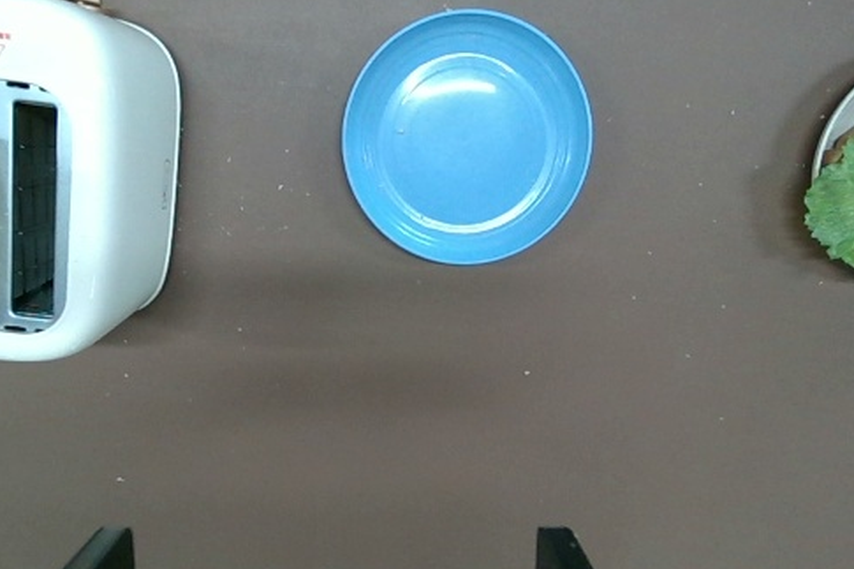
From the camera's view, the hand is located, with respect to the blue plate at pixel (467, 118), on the left.
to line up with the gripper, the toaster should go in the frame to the right.
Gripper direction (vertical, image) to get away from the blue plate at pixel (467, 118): down.
